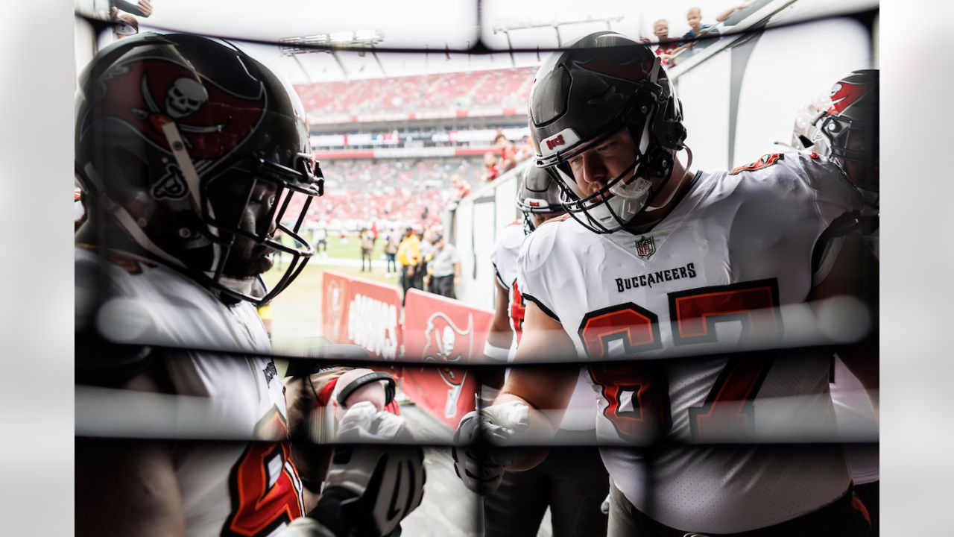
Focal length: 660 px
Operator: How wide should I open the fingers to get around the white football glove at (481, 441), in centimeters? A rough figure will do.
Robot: 12 centimetres
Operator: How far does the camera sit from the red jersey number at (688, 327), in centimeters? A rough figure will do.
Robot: 118 centimetres
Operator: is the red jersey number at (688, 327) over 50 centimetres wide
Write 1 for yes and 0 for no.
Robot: 0
